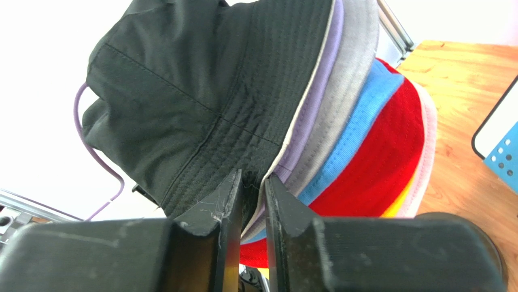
If this image were projected onto a thin translucent screen, which side of the lavender hat at pixel [310, 115] would the orange-yellow hat at pixel [398, 207] seem to be on, right or left, to someone standing behind the screen?
[a] left
[b] right
-> a
Starting at the lavender hat at pixel [310, 115] and applying the offset to the pink hat at pixel [428, 139] twice, on which side of the pink hat at pixel [428, 139] do you land, left or right?
[a] right
[b] left
-> a
If the gripper's lateral error is its position minus the blue hat at pixel [365, 121]'s, with rightward positive in the camera view, is that error positive or negative?
[a] positive
[b] negative
-> b
Suppose the picture were reflected as in a mirror. Where would the red hat at pixel [389, 158] sit relative to the gripper, right or left?
[a] right
[b] left
-> b
In the camera image, with column numbers increasing rightward, does the blue hat at pixel [365, 121] have a larger or smaller column number than the gripper?
[a] smaller
[b] larger
-> b
